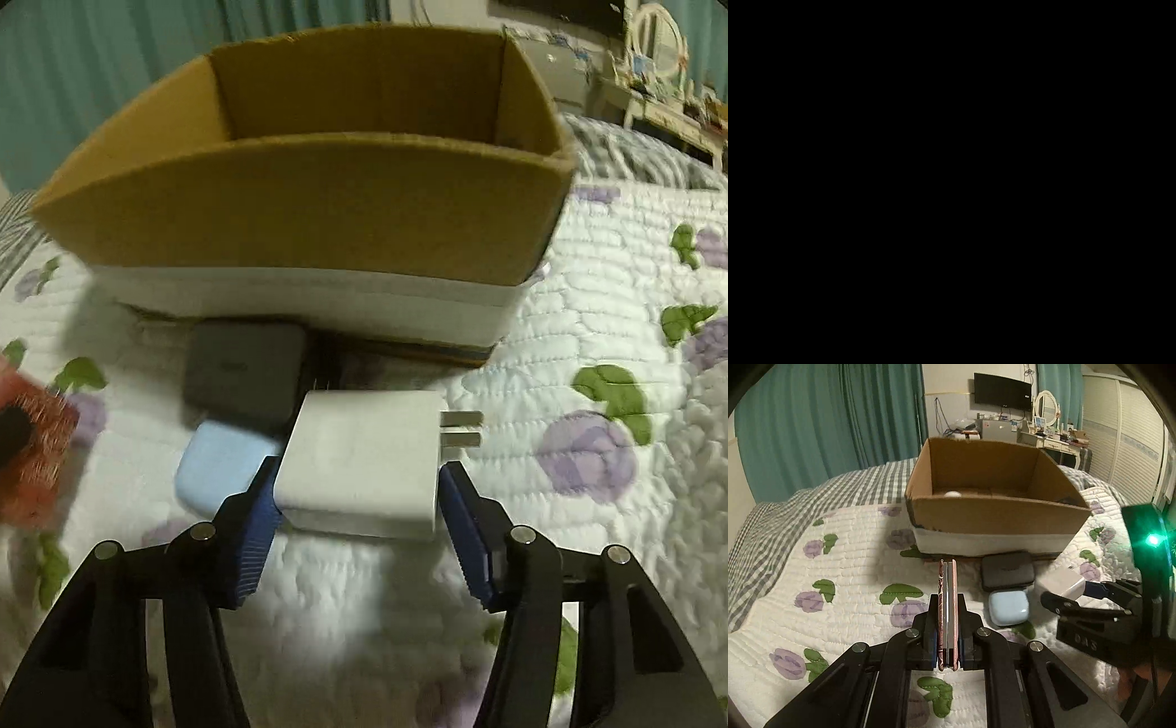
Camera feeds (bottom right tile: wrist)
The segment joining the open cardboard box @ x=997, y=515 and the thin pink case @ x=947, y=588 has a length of 10 centimetres.
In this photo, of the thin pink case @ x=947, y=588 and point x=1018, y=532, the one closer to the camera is the thin pink case @ x=947, y=588.
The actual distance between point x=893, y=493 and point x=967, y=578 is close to 23 centimetres.
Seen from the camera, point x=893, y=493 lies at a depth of 32 centimetres.
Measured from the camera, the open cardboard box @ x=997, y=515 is 16 centimetres away.
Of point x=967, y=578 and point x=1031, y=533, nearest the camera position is point x=1031, y=533.
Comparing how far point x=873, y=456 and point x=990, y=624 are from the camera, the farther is point x=873, y=456.
